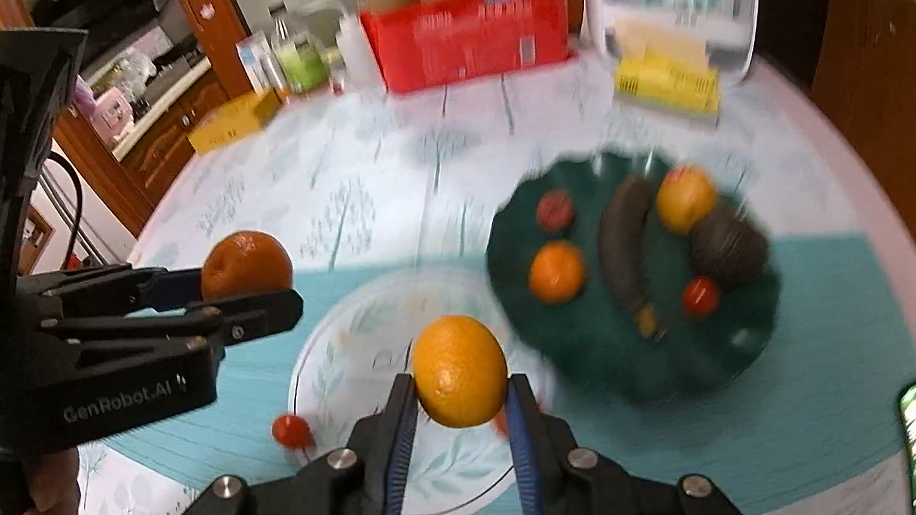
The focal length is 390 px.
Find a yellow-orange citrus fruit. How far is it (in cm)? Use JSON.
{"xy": [460, 371], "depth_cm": 10.5}
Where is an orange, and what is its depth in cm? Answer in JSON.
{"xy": [245, 265], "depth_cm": 13.6}
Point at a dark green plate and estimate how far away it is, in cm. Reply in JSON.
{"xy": [586, 355], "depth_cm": 24.2}
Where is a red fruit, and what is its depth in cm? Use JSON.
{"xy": [291, 431], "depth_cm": 24.2}
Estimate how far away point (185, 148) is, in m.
1.282
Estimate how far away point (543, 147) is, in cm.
39.4
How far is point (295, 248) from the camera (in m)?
0.380
